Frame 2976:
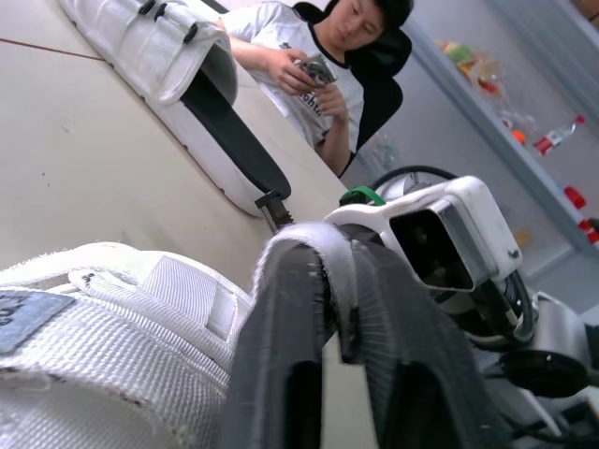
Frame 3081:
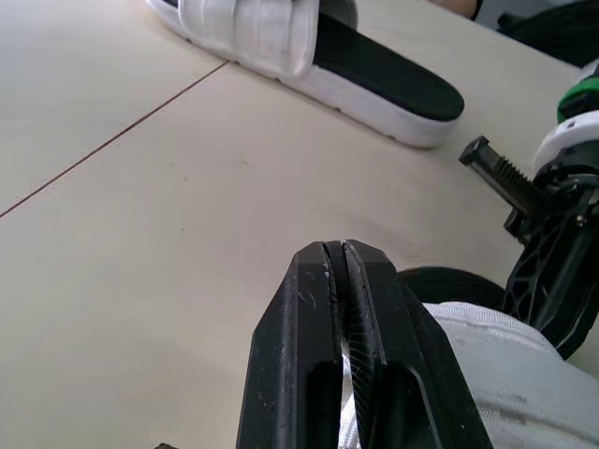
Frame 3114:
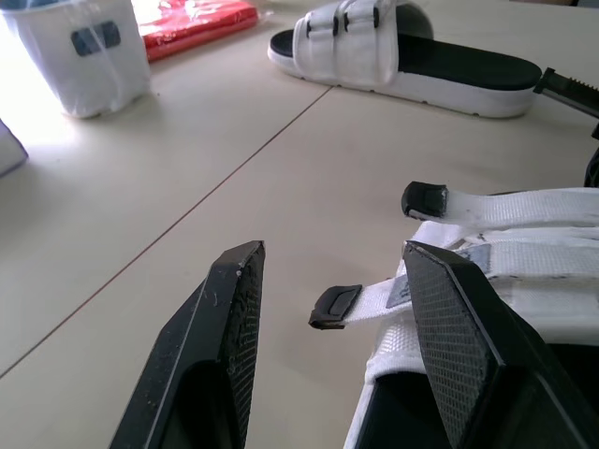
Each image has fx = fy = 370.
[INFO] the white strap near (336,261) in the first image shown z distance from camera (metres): 0.081
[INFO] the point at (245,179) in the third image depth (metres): 0.266
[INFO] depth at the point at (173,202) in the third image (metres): 0.250
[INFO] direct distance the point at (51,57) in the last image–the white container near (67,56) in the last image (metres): 0.010
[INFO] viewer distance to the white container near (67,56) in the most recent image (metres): 0.291
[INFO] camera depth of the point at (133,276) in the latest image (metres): 0.205
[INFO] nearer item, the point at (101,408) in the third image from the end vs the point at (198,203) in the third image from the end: point at (101,408) in the third image from the end
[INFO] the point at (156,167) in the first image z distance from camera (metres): 0.249
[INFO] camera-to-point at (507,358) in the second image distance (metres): 0.100
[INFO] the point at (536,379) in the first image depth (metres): 0.296
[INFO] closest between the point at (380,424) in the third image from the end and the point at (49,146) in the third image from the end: point at (380,424) in the third image from the end
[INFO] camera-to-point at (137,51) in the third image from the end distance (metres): 0.277
